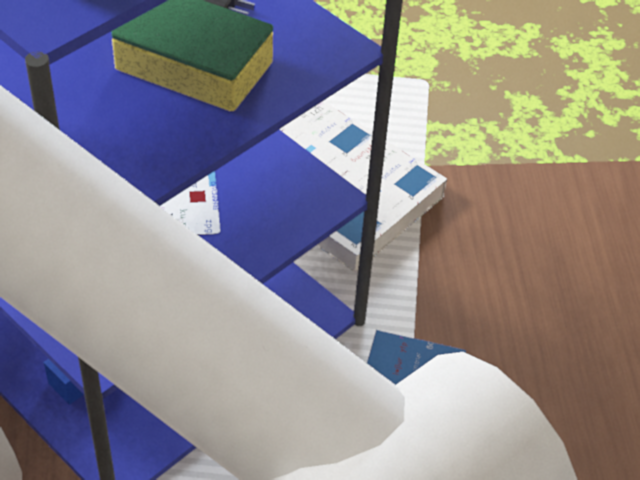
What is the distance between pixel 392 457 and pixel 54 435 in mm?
717

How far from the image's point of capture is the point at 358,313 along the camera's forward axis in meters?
1.274

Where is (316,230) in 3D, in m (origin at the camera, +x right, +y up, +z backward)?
(-0.003, 0.009, -1.125)

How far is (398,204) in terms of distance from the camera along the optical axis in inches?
53.74

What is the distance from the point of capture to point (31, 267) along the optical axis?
53.7cm

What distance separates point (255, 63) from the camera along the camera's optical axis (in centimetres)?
96.7

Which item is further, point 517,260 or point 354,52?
point 517,260

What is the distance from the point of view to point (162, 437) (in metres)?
1.182

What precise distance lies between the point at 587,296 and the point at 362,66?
45.8cm

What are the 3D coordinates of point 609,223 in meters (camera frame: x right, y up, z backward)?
(0.326, 0.019, -1.401)

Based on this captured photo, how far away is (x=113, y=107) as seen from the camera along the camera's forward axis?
96.1 cm

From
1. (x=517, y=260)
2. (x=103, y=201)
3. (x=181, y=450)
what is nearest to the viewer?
(x=103, y=201)

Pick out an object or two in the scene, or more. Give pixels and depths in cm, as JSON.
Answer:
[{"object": "sponge", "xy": [196, 50], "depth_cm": 95.1}]

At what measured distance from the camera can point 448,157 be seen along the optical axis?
2.666 metres

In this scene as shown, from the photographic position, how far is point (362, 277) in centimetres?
123.0

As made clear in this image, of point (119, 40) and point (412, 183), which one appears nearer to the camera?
point (119, 40)

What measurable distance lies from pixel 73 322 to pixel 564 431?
775 mm

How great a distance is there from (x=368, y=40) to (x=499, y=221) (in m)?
0.428
